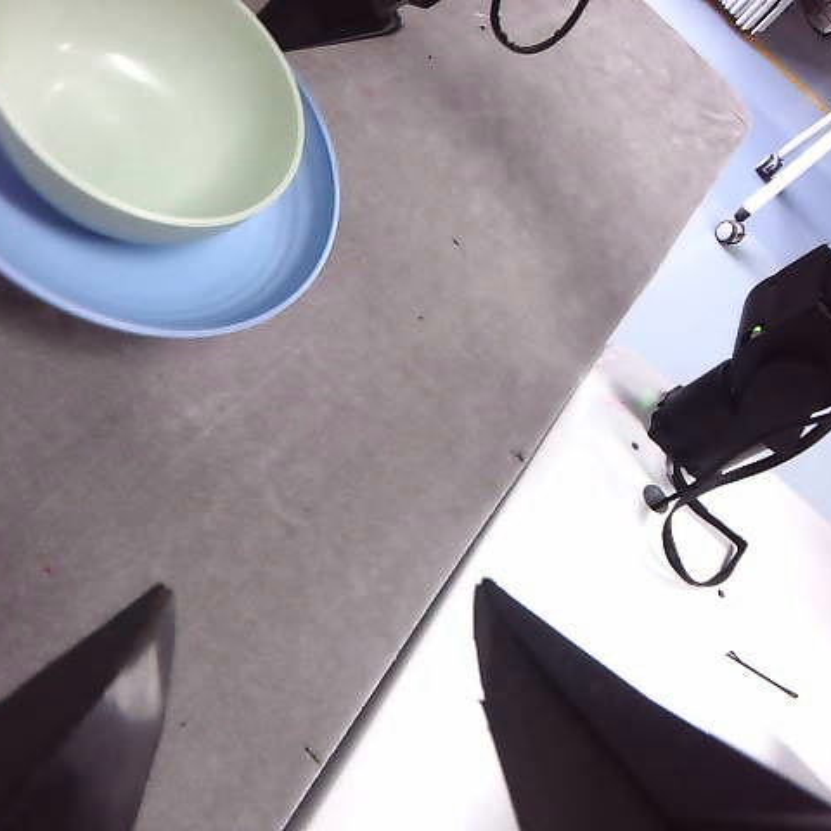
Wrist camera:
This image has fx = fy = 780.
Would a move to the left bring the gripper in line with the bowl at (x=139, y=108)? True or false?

true

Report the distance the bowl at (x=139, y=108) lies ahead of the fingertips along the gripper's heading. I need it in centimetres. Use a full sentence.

Looking down the gripper's axis, the fingertips are behind the bowl at (x=139, y=108) by 38.0 cm.

